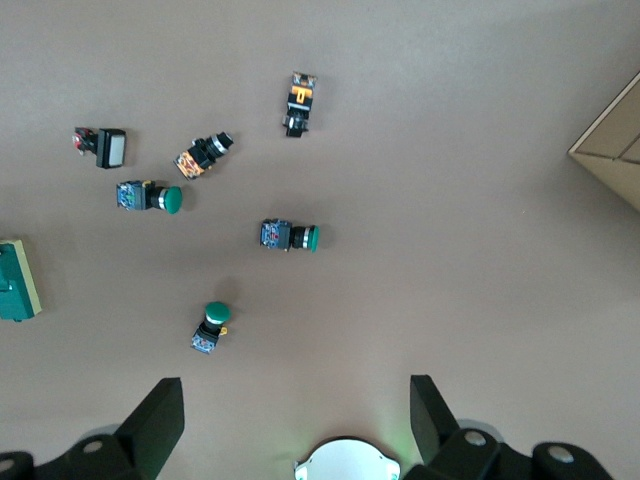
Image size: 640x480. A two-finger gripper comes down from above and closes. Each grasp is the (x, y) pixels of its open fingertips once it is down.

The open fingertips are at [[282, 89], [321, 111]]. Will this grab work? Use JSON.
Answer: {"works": true}

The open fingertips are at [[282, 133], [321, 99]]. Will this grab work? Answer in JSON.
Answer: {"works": true}

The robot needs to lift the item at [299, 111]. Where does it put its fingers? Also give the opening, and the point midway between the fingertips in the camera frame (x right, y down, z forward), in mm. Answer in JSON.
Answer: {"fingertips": [[280, 101], [319, 112]], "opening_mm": 51, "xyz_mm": [-28, -171, 491]}

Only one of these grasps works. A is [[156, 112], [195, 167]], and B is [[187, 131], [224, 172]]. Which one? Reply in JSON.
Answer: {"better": "B", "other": "finger_hits_object"}

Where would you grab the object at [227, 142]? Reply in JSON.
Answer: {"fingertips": [[190, 135], [221, 168]]}

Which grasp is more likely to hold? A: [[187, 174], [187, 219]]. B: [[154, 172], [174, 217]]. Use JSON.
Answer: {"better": "B", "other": "slips"}

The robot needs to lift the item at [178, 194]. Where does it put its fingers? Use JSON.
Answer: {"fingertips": [[152, 172], [153, 213]]}

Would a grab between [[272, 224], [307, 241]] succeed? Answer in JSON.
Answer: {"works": false, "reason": "too_narrow"}

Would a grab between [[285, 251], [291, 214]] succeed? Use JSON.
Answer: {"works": true}

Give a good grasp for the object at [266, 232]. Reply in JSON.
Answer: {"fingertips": [[260, 222], [321, 239]]}

